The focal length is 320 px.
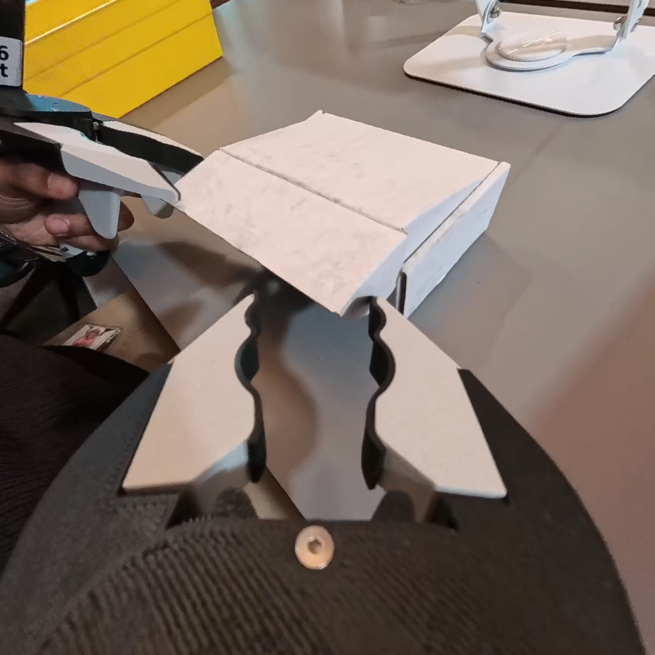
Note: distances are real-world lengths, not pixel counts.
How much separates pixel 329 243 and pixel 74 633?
0.462 ft

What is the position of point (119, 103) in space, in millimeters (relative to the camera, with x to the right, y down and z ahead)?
(-288, -308, 427)

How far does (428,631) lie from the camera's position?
4.3 centimetres

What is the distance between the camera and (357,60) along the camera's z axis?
0.414 meters

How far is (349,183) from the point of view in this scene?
0.581 ft

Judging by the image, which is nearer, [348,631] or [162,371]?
[348,631]

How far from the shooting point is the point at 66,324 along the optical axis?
113.2cm

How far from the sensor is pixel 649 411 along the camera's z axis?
0.168m

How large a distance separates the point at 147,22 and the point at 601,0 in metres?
0.553

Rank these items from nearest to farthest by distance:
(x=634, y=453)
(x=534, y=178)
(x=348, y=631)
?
1. (x=348, y=631)
2. (x=634, y=453)
3. (x=534, y=178)

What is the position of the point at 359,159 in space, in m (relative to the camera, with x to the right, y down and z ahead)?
(0.018, -0.102, 0.194)

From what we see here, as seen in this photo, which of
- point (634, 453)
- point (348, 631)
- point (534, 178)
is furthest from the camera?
point (534, 178)

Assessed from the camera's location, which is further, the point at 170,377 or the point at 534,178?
the point at 534,178

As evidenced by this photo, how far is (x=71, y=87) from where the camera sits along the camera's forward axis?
379 mm

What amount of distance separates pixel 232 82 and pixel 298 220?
1.386 feet

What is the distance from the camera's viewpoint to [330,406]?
0.633 feet

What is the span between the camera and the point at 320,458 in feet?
0.587

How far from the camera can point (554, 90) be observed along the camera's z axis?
0.309 metres

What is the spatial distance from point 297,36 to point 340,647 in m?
0.664

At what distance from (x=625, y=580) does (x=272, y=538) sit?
17.2 centimetres

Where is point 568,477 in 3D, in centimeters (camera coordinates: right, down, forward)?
(11.4, 7.1, 15.9)

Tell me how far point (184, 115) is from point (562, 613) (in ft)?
1.764
